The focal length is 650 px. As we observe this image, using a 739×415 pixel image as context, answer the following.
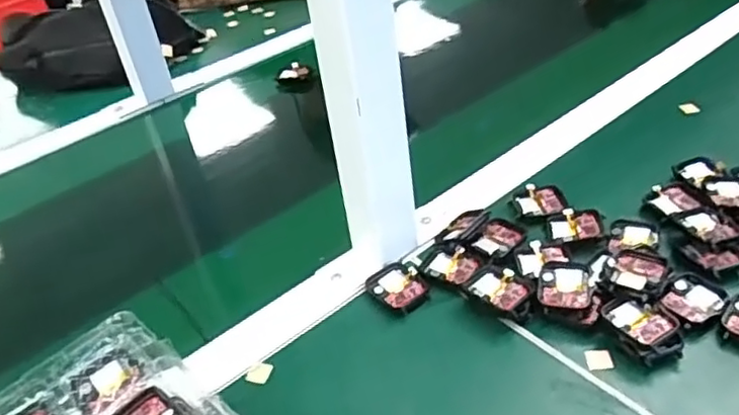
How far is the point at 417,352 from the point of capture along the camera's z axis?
45.3 centimetres

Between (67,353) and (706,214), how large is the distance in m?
0.47

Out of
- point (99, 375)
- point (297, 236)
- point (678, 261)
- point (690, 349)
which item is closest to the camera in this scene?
point (99, 375)

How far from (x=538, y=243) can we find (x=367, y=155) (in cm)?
15.3

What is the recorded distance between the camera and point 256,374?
45.5 cm

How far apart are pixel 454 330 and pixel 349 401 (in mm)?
88

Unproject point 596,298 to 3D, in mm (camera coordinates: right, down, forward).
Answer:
(158, 63, 454)

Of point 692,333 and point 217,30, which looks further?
point 217,30

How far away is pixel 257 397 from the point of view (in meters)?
0.44

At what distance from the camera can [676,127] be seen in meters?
0.64

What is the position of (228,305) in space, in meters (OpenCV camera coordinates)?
(-0.127, 0.088, 0.590)

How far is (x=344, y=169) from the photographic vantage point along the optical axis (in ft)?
1.62

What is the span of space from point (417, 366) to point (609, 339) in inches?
5.09

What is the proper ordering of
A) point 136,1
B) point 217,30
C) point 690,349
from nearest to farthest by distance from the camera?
point 690,349
point 136,1
point 217,30

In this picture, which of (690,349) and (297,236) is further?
(297,236)

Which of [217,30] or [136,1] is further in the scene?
[217,30]

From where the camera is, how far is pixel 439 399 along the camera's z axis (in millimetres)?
422

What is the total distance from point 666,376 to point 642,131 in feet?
0.98

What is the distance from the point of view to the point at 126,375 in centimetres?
38.4

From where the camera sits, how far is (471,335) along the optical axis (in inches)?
17.91

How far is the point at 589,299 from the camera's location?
1.479 ft

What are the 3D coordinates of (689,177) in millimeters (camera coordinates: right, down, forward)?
(271, -25, 553)

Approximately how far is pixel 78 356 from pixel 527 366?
28.2cm
